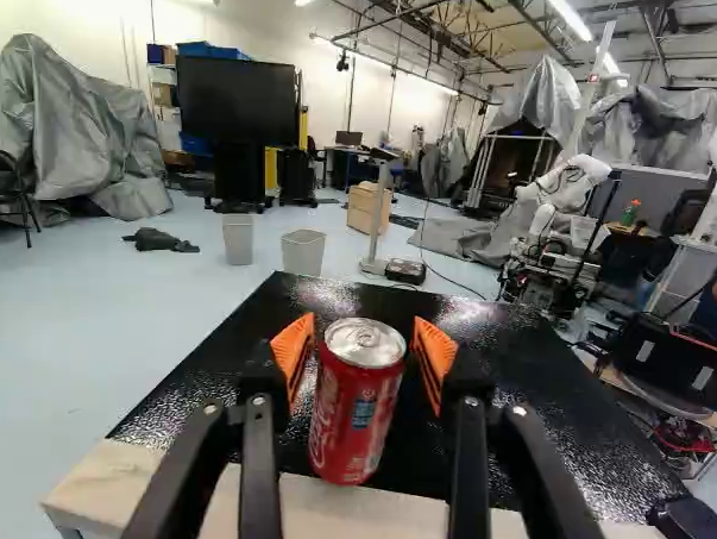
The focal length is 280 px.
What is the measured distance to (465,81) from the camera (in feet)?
24.916

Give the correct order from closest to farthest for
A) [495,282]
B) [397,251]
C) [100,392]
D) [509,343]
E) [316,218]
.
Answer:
1. [509,343]
2. [100,392]
3. [495,282]
4. [397,251]
5. [316,218]

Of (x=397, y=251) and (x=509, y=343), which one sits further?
(x=397, y=251)

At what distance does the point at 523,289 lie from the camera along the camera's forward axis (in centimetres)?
201.5

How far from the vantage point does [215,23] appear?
4948 millimetres

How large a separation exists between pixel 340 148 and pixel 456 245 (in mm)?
4487

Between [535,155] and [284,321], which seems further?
[535,155]

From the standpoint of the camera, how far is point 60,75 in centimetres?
257.7

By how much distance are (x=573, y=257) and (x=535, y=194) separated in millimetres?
517

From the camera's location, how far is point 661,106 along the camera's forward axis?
259.3cm

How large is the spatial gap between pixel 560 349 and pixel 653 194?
3308 mm

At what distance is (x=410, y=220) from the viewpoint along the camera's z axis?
4.769 meters

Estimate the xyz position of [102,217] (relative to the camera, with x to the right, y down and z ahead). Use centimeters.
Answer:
(-294.0, -60.1, 331.5)

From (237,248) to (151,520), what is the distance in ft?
8.181

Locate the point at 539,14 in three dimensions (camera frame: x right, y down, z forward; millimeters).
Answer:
(3642, -5137, 5585)

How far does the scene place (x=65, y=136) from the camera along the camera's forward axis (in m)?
2.664

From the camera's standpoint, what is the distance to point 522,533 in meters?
0.181
